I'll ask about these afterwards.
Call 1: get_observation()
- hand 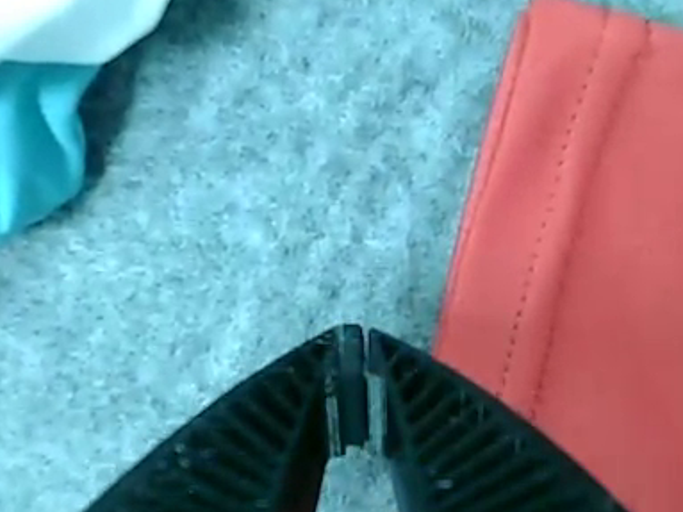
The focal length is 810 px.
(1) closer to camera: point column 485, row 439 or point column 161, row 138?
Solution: point column 485, row 439
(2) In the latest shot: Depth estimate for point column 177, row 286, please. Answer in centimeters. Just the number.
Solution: 14.1
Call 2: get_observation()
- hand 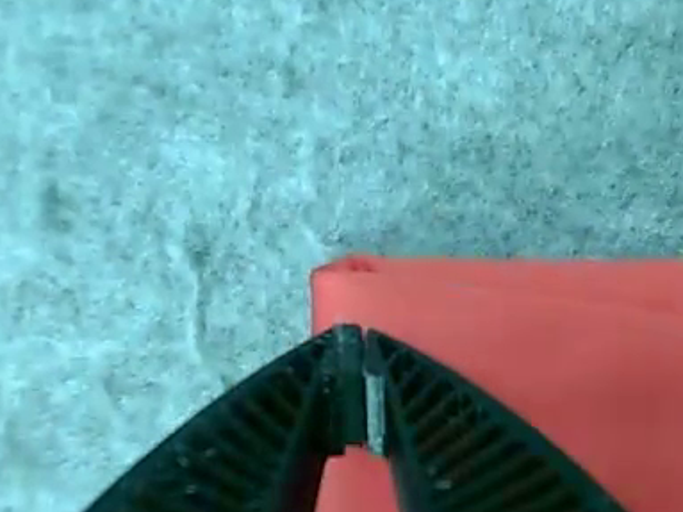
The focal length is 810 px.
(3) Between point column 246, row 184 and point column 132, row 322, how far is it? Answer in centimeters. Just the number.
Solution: 3.2
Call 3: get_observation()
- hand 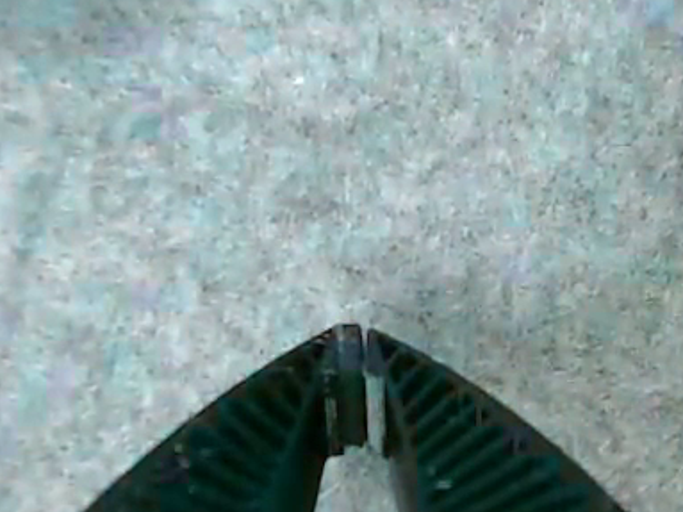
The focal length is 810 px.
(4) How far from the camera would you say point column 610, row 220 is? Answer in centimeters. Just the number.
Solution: 13.6
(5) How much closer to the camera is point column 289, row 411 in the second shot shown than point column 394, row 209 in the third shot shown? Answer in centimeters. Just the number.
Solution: 2.7
